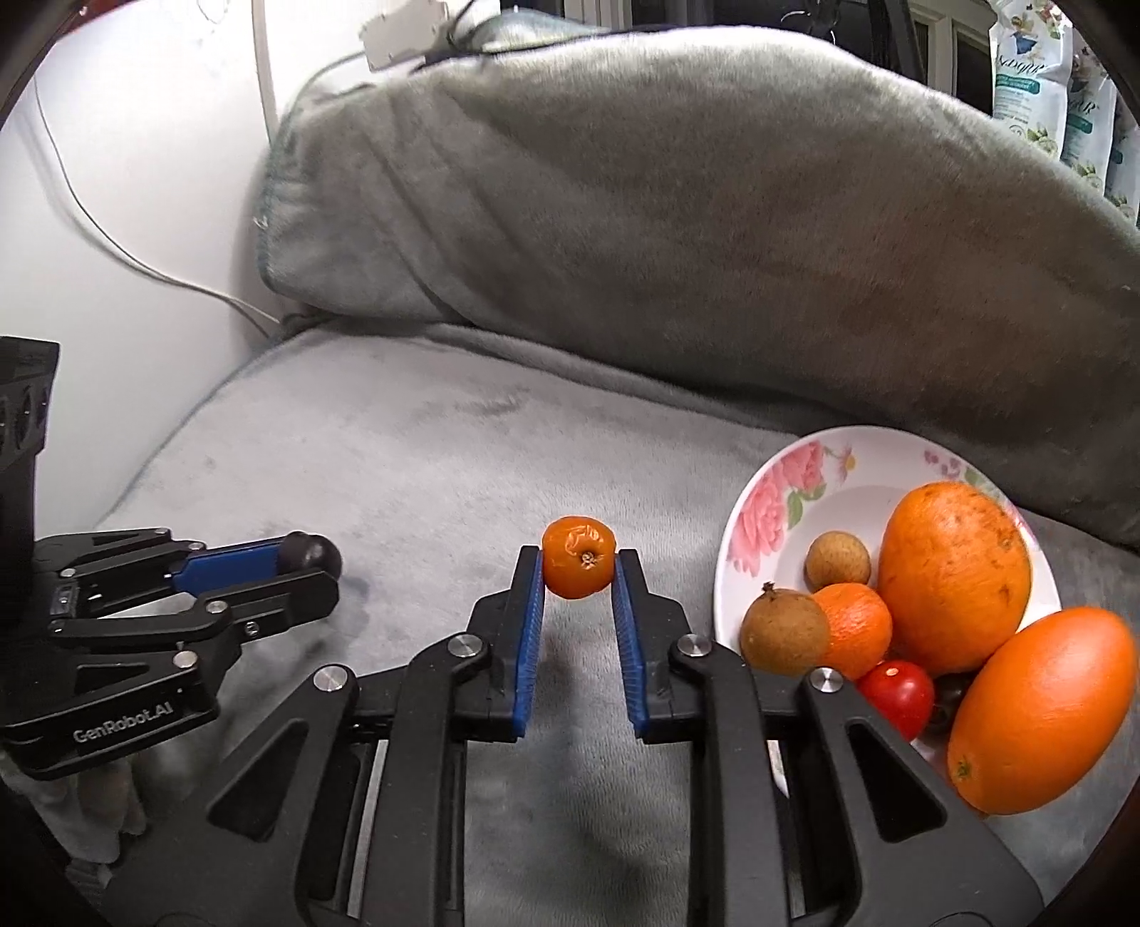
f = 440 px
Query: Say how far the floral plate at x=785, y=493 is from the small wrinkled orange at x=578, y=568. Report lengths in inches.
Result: 3.8 inches
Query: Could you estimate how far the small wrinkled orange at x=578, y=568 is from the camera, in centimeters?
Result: 11.3 centimeters
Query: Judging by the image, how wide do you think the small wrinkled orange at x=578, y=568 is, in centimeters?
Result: 1.9 centimeters
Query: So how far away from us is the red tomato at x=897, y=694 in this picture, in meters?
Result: 0.092 meters
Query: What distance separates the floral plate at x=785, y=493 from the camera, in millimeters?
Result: 161 millimeters
